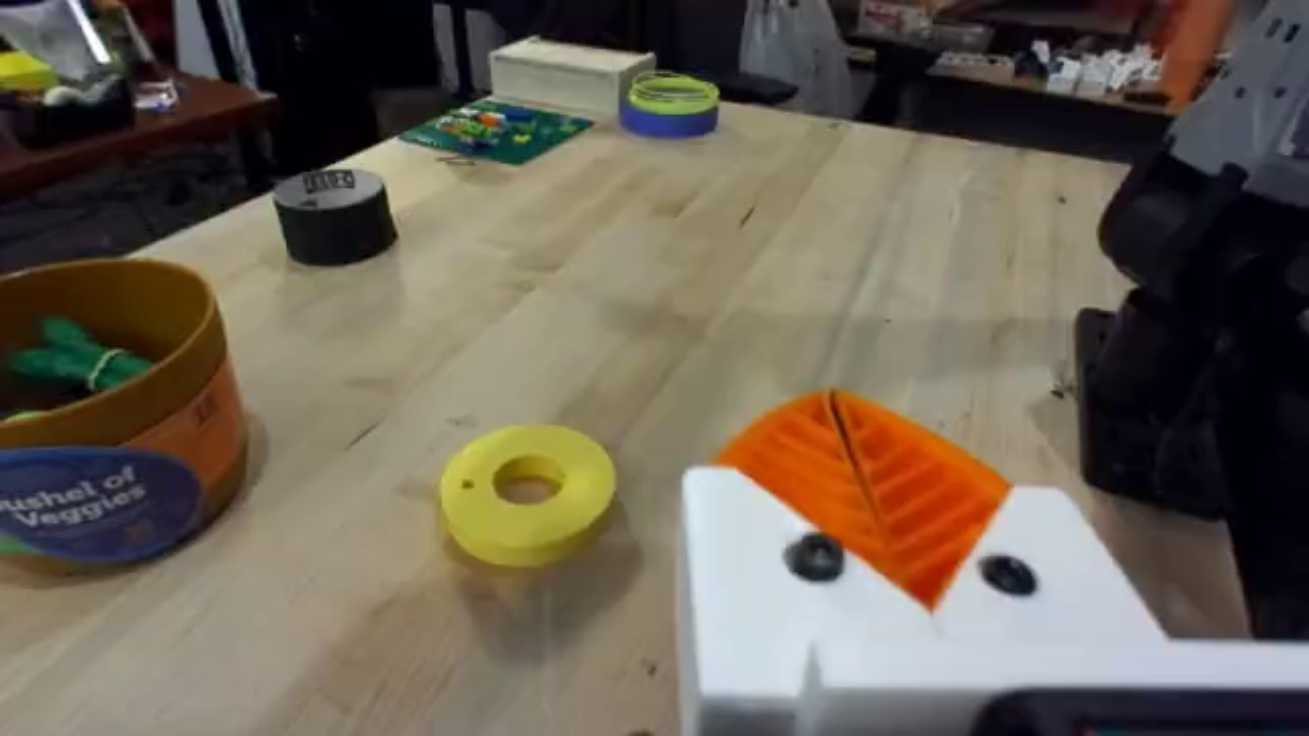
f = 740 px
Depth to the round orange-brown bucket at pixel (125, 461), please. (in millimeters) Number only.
311
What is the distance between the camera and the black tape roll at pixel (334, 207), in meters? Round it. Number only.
0.57
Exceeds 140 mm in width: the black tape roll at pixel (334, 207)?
no
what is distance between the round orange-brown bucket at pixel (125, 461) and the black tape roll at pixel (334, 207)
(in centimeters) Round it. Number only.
31
